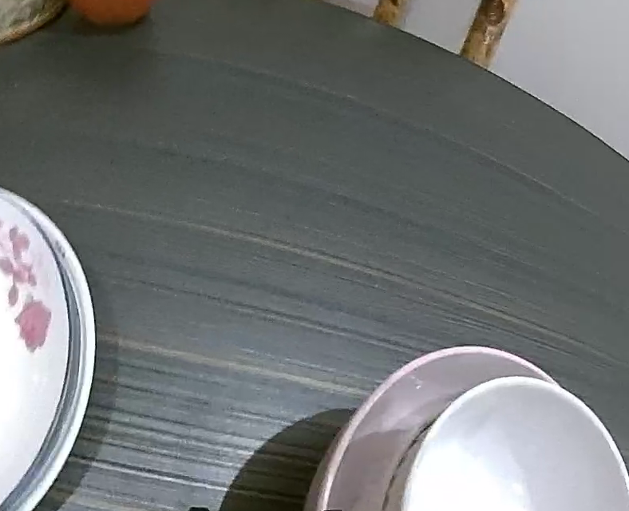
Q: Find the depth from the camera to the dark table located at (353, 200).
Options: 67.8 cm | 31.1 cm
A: 31.1 cm
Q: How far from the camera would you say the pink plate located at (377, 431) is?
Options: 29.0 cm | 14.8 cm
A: 14.8 cm
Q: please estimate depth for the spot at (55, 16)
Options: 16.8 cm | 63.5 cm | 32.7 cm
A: 32.7 cm
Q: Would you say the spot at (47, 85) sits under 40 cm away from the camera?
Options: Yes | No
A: Yes
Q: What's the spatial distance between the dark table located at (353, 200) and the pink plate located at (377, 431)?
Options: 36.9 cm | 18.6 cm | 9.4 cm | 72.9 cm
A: 18.6 cm
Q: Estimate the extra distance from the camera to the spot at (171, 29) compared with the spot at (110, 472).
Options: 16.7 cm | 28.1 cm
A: 16.7 cm
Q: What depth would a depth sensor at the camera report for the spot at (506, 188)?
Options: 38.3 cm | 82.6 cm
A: 38.3 cm
